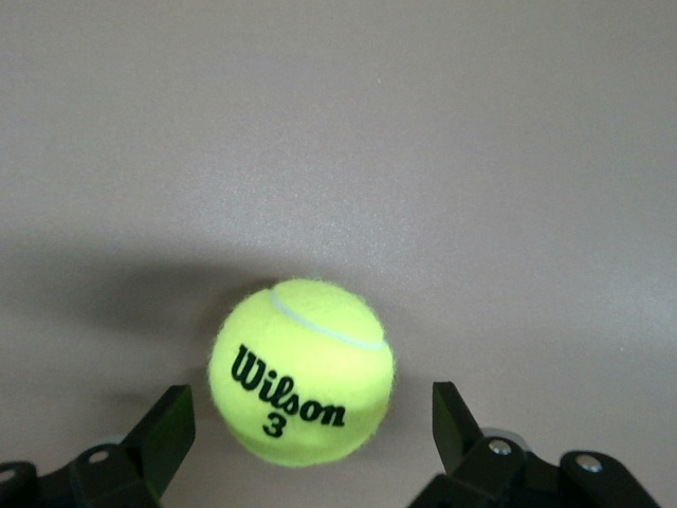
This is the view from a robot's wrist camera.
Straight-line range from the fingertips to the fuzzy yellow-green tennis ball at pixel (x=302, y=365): 46 millimetres.
